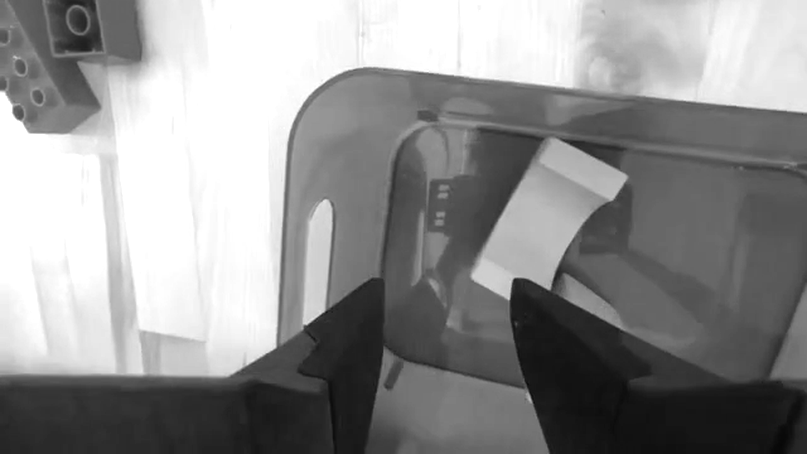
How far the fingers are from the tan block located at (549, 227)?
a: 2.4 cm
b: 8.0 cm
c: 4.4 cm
b
